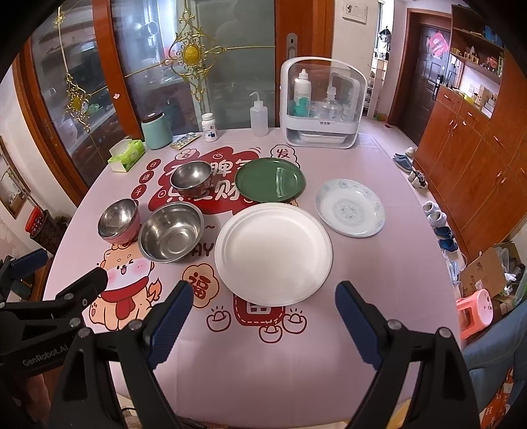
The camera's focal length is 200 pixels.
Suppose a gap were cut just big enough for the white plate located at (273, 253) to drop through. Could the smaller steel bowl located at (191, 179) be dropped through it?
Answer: yes
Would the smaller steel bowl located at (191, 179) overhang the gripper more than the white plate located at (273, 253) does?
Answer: no
